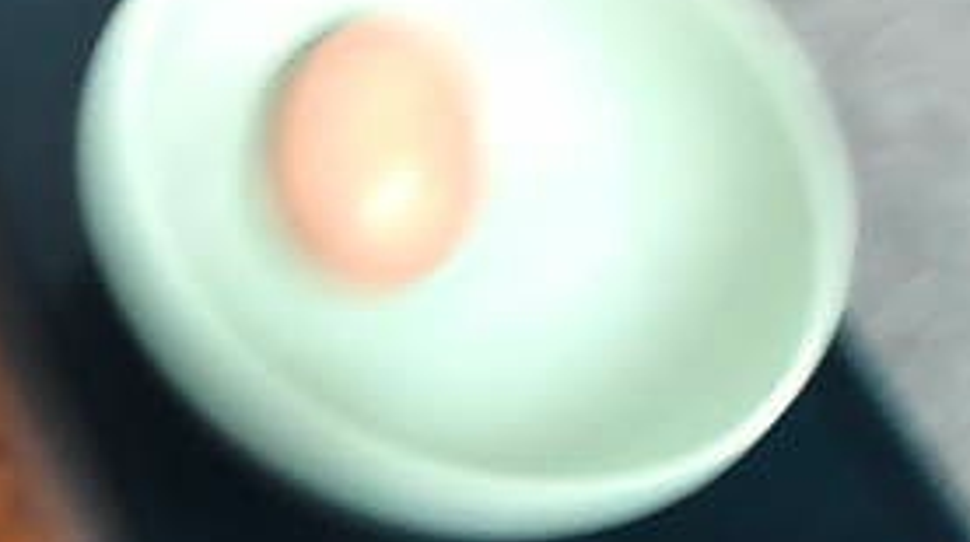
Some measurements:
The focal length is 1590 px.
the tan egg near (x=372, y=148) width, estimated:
0.05m
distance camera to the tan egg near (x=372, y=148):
0.33m
